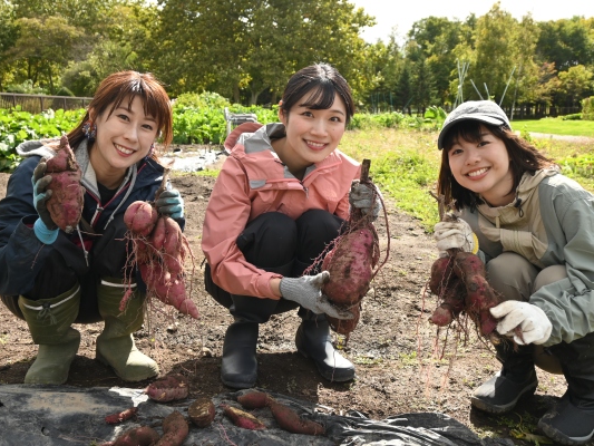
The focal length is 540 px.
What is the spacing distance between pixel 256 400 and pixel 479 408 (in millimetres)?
890

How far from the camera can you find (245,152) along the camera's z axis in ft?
7.20

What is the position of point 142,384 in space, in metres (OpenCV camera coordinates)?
(-0.62, 0.64, 2.14)

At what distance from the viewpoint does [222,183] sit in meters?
2.14

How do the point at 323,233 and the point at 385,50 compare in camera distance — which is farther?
the point at 385,50

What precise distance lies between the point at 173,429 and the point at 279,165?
1074 mm

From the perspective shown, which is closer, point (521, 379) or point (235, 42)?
point (521, 379)

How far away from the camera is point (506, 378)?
206 centimetres

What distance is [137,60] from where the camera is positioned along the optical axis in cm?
2831

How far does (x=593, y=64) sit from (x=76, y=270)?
4609 centimetres

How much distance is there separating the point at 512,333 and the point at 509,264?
1.16 feet

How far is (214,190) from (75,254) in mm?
575

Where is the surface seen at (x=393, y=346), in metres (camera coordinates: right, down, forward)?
(0.46, 0.59, 2.59)

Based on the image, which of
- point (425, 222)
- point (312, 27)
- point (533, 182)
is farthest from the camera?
point (312, 27)

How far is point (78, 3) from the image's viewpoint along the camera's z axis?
103 ft

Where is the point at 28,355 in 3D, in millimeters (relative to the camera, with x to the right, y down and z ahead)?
(-1159, 570, 2316)

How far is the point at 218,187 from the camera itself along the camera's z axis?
84.1 inches

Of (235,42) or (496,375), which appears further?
(235,42)

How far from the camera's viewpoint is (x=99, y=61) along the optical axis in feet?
90.8

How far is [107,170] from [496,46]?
32400 millimetres

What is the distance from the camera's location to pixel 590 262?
5.77 feet

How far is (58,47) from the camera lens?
28754mm

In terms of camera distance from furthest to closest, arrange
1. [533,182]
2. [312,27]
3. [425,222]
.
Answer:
[312,27] → [425,222] → [533,182]
